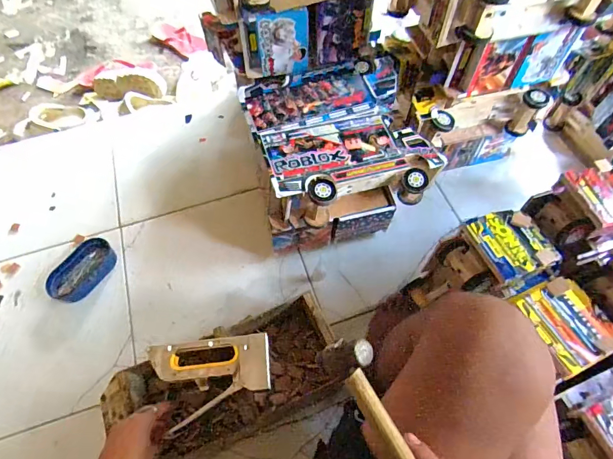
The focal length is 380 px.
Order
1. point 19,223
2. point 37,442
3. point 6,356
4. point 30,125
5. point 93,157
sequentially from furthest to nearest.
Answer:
point 30,125 > point 93,157 > point 19,223 > point 6,356 > point 37,442

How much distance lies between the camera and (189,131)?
108.7 cm

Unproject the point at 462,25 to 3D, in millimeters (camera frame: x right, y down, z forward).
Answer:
(243, -319, 596)

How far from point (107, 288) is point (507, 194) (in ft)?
3.271

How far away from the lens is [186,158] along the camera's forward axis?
103.4 centimetres

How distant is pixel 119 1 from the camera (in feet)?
5.080

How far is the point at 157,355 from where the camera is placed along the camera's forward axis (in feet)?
1.806

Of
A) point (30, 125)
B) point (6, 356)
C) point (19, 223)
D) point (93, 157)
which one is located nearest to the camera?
point (6, 356)

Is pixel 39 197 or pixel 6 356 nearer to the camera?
pixel 6 356

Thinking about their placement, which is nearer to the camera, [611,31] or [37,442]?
[37,442]

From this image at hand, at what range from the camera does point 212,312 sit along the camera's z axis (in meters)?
0.849

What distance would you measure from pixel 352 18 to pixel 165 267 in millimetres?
666

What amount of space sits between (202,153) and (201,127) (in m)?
0.101

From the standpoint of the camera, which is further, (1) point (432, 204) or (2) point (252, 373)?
(1) point (432, 204)

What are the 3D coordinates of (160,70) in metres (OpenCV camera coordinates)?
(-0.504, -0.551, 1.318)

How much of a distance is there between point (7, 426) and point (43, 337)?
17.0 cm

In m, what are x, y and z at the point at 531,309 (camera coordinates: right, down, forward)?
(0.290, 0.103, 0.493)

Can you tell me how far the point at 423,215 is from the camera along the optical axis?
92.6 centimetres

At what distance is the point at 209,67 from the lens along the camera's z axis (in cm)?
123.3

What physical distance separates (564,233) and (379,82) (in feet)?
1.423

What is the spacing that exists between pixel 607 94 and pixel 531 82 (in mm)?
216

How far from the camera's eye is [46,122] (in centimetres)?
119.8

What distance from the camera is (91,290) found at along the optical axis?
861 millimetres
